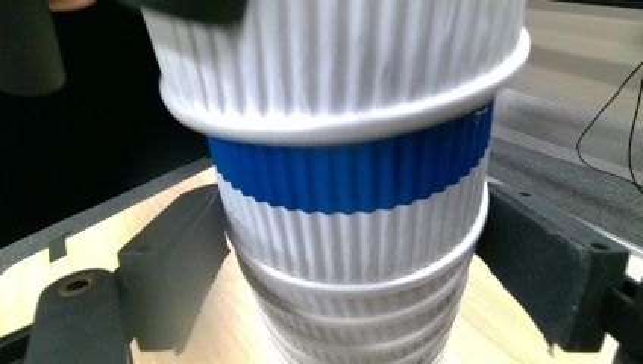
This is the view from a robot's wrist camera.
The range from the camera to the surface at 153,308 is 0.065 m.
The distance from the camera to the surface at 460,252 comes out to 0.067 m.
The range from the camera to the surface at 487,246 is 0.089 m.
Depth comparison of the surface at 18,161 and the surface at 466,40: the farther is the surface at 18,161.
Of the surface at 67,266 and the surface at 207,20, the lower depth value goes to the surface at 207,20.
